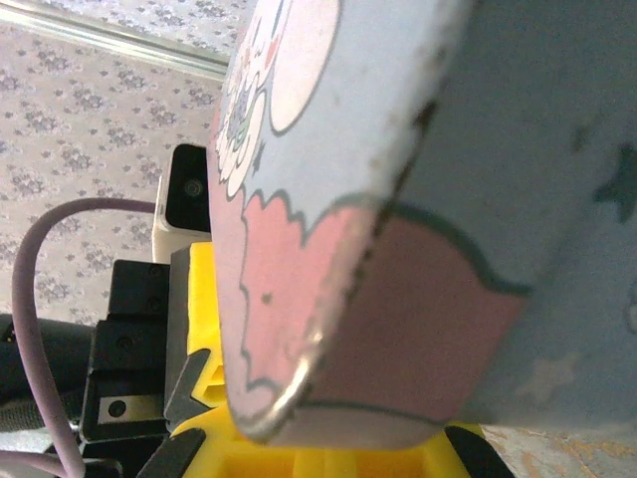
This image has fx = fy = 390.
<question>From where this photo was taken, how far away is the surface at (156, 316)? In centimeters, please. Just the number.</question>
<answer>13.9</answer>
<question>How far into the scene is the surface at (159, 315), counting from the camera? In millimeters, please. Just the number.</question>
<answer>139</answer>
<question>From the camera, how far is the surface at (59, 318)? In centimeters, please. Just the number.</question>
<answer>65.0</answer>
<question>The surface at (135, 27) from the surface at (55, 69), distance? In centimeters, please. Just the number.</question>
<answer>16.5</answer>
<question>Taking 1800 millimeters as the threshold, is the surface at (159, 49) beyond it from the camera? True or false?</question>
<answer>False</answer>
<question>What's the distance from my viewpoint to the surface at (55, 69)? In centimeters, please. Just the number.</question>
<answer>68.6</answer>
